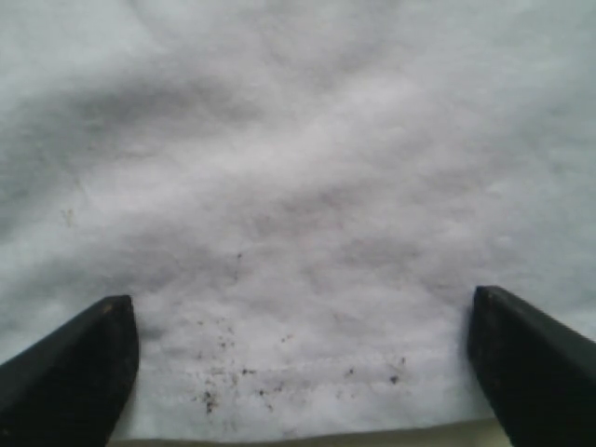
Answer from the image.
Query: how far from the white T-shirt @ (x=299, y=169) are the gripper tips right now
Give it in m.
Result: 0.041
